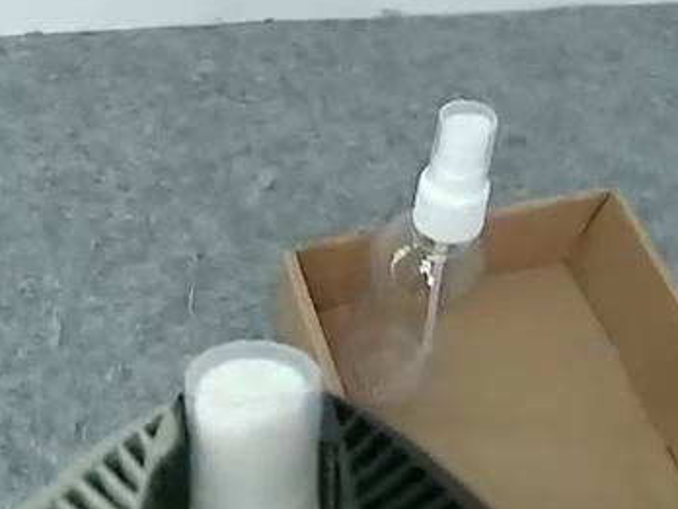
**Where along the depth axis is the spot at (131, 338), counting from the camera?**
The camera is 15.2 inches from the spot at (131, 338).

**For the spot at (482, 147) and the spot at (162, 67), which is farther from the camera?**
That would be the spot at (162, 67).

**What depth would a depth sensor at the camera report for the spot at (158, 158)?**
It's 17.2 inches away.

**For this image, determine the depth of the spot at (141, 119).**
Around 17.5 inches.

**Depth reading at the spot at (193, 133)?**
It's 17.5 inches away.

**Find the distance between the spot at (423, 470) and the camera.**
Its depth is about 4.4 inches.

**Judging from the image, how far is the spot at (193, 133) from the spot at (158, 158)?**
Somewhere around 0.9 inches.

